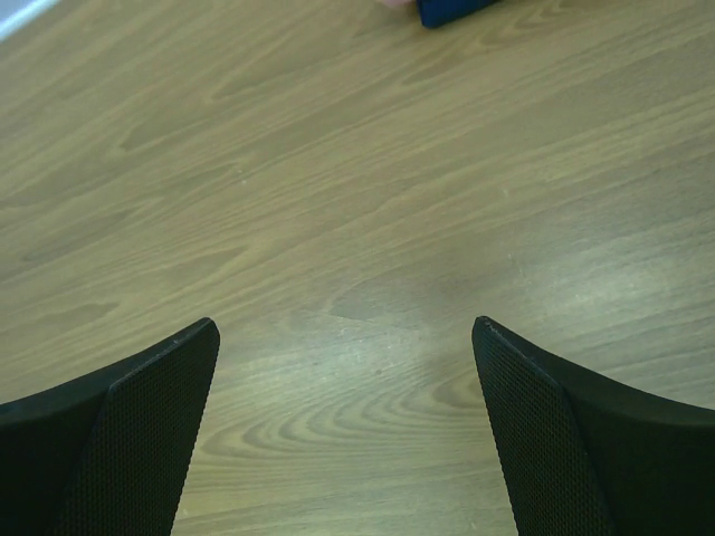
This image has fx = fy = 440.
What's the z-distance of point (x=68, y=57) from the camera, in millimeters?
474 millimeters
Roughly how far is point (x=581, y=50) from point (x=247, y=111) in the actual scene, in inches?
9.7 inches
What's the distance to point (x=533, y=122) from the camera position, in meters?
0.267 meters
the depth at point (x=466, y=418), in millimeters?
248 millimeters
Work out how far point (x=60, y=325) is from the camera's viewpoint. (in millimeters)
391 millimeters
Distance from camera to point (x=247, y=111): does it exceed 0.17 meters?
yes
